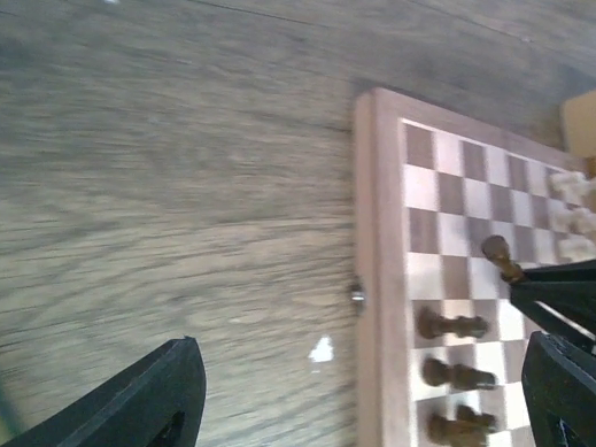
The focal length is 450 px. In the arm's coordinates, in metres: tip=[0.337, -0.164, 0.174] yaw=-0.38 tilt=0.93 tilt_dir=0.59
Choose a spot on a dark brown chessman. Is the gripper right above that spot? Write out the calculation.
Dark brown chessman: pixel (461, 376)
Where the gripper would land: (165, 345)
Gap right in the picture ≈ 0.171 m
Gap up in the picture ≈ -0.021 m
Picture right, in the arm's axes = (cos(yaw), sin(yaw)) = (cos(-0.38), sin(-0.38)) = (0.929, -0.371)
Picture up, in the arm's axes = (-sin(yaw), cos(yaw)) = (0.371, 0.929)
Move = gap right × picture right + gap up × picture up = 0.171 × (0.929, -0.371) + (-0.021) × (0.371, 0.929) = (0.151, -0.083) m
Target = tip + move = (0.337, -0.164) + (0.151, -0.083) = (0.488, -0.247) m
Length of the move = √(0.151² + (-0.083)²) = 0.172 m
Lined up (within 0.02 m)? 0.172 ≥ 0.02, so no
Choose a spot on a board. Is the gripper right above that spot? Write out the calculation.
Board: pixel (444, 180)
Where the gripper would land: (165, 345)
Gap right in the picture ≈ 0.179 m
Gap up in the picture ≈ 0.113 m
Picture right, in the arm's axes = (cos(yaw), sin(yaw)) = (cos(-0.38), sin(-0.38)) = (0.929, -0.371)
Picture up, in the arm's axes = (-sin(yaw), cos(yaw)) = (0.371, 0.929)
Move = gap right × picture right + gap up × picture up = 0.179 × (0.929, -0.371) + 0.113 × (0.371, 0.929) = (0.208, 0.039) m
Target = tip + move = (0.337, -0.164) + (0.208, 0.039) = (0.545, -0.125) m
Length of the move = √(0.208² + 0.039²) = 0.212 m
Lined up (within 0.02 m)? 0.212 ≥ 0.02, so no
